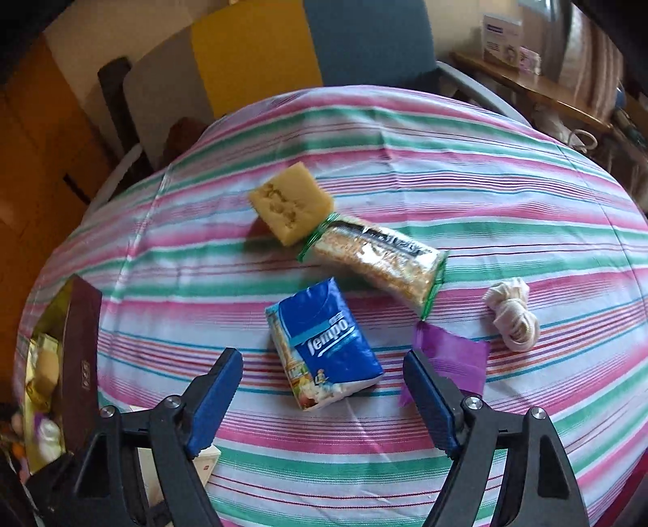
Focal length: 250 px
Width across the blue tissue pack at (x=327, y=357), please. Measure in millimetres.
My estimate is 51 millimetres.
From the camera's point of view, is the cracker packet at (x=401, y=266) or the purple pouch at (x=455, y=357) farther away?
I think the cracker packet.
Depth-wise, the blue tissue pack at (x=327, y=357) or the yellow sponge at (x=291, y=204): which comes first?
The blue tissue pack sits closer.
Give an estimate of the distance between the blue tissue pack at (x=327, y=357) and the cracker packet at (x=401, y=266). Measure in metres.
Somewhere around 0.075 metres.
